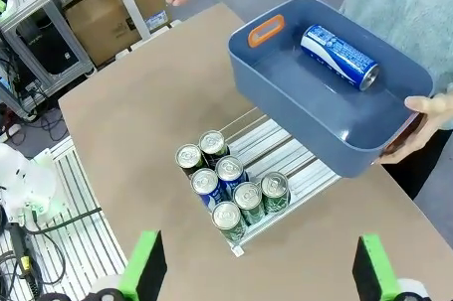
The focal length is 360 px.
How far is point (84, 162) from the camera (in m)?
0.87
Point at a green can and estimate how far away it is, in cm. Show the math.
Pixel: (275, 185)
Edges: (263, 194), (288, 190)
Apparent size = sqrt((288 - 263)**2 + (194 - 190)**2) = 25 px
True size ~ 4.6 cm
Distance = focal length * true size / apparent size = 360 * 4.6 / 25 = 66.2 cm
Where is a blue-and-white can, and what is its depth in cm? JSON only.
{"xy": [356, 68], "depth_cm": 54.8}
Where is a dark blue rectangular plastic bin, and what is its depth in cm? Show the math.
Pixel: (369, 120)
Edges: (258, 18), (396, 134)
Apparent size = sqrt((396 - 258)**2 + (134 - 18)**2) = 180 px
True size ~ 29.5 cm
Distance = focal length * true size / apparent size = 360 * 29.5 / 180 = 59.0 cm
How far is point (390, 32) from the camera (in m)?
0.66
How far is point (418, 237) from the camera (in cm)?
70.3
